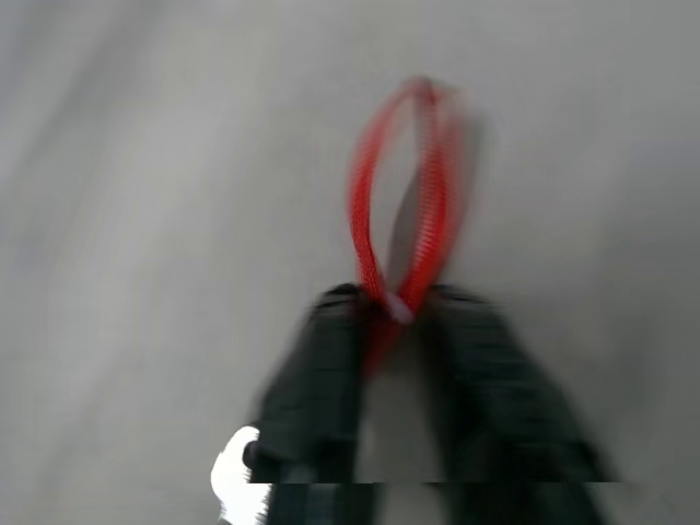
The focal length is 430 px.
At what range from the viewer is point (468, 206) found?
100 millimetres

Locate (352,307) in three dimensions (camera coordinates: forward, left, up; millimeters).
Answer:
(80, -2, -9)

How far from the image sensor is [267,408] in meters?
0.07

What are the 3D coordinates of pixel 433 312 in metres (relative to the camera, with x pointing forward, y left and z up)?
(0.079, -0.016, -0.009)

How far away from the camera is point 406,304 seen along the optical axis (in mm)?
85

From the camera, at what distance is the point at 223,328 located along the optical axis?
11.6cm

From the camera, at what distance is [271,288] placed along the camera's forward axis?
11.6 cm

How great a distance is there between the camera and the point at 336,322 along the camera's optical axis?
0.250ft

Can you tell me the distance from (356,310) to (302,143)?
67mm

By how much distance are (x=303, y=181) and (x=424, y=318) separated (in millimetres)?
60

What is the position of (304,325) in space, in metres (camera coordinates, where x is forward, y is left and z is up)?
(0.080, 0.007, -0.012)

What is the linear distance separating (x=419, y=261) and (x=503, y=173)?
0.104 feet

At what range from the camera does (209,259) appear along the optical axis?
0.13m

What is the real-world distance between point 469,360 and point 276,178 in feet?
0.27

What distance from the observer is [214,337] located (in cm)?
11.6

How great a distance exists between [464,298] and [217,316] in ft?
0.23

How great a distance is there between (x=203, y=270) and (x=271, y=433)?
72mm

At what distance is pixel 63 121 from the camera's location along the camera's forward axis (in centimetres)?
16.0
